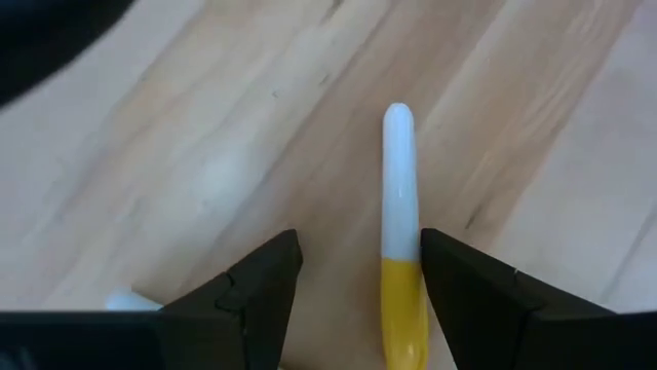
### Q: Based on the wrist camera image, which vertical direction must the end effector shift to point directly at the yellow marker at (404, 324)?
down

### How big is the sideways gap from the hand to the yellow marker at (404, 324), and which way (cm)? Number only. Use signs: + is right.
1.2

